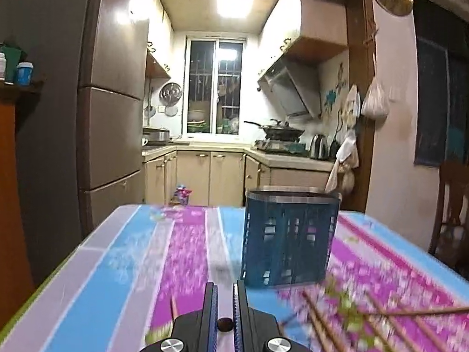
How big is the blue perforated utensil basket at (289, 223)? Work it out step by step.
Actual span ≈ 15.5 cm
Edge pixels: (287, 284), (293, 187)
Span in pixels = √((293 − 287)² + (284 − 187)²) = 97 px
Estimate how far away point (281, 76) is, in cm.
249.5
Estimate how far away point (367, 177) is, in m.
1.588
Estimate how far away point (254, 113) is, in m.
3.590
